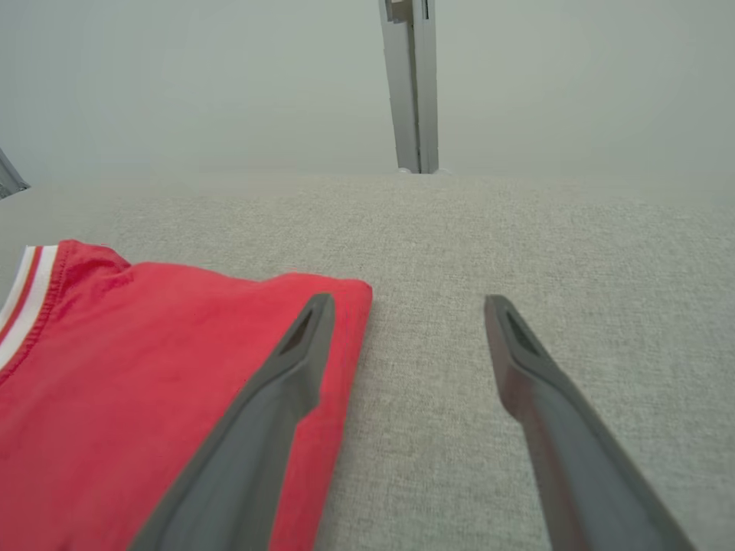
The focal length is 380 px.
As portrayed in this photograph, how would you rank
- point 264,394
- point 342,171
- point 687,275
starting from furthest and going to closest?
point 342,171
point 687,275
point 264,394

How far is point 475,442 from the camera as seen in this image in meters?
0.16

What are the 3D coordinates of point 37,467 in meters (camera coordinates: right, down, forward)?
(-0.136, 0.079, 0.158)

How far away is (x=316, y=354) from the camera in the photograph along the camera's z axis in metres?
0.09

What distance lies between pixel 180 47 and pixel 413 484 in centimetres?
76.3

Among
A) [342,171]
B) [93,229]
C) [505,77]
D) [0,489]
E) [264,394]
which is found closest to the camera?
[264,394]

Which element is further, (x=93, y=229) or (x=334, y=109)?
(x=334, y=109)

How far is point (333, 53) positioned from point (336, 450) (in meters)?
0.60

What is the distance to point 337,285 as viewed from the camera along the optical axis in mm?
210

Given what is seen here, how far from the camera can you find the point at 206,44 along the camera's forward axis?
2.082 ft

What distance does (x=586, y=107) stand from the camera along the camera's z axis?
53.0cm

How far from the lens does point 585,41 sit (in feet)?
1.59

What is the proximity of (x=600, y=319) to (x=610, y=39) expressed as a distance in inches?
19.05

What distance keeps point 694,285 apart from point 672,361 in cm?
6.5

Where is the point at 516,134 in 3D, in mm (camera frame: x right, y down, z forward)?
(236, -225, 583)

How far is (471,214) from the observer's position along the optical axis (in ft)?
0.98

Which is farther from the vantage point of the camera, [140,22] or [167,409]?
[140,22]

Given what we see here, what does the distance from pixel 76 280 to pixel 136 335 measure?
7.5cm

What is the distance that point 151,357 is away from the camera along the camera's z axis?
0.620 ft

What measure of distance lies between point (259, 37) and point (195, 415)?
0.63m

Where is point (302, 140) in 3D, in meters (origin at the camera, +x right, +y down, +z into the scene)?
(-0.119, -0.246, 0.692)

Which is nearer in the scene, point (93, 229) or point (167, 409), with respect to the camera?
point (167, 409)

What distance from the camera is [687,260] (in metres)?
0.22
